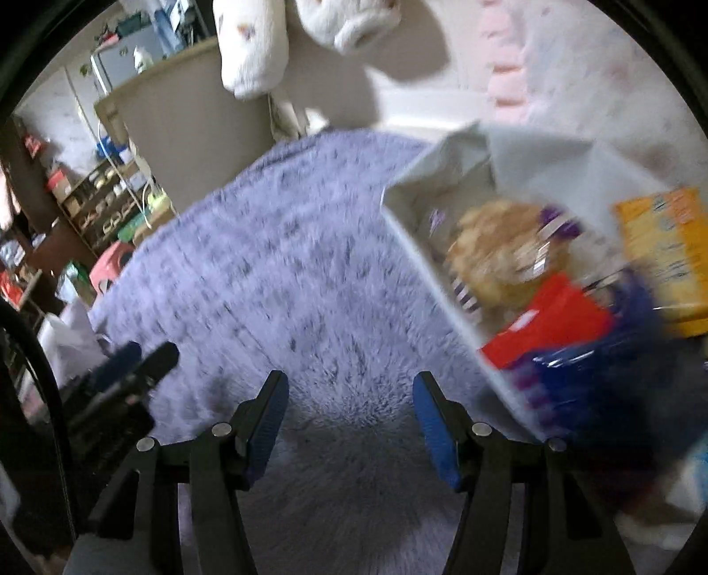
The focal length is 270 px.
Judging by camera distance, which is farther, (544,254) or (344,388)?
(344,388)

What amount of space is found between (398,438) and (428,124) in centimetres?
45.3

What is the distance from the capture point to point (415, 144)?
353 millimetres

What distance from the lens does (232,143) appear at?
0.54m

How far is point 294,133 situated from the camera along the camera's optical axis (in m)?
0.55

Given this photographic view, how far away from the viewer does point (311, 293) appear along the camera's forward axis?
24.1 cm

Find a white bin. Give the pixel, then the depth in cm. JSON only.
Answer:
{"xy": [424, 252], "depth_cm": 14.6}

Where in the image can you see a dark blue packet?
(588, 376)

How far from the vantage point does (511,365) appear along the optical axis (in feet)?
0.30

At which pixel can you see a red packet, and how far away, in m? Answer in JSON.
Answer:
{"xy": [549, 319], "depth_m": 0.093}

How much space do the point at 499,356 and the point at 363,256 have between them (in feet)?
0.56

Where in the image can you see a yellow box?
(664, 247)

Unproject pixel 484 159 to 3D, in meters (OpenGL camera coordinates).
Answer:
(0.110, 0.122, -0.178)

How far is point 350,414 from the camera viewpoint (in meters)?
0.17

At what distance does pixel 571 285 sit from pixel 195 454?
158 mm

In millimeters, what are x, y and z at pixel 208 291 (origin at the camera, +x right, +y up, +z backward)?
(-168, 20, -293)

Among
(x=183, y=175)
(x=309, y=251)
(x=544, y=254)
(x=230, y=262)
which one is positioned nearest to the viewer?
(x=544, y=254)

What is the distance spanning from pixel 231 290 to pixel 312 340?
13.0 cm

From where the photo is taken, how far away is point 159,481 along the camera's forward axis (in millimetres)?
50

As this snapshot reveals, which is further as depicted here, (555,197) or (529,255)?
(555,197)

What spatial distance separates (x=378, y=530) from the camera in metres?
0.12
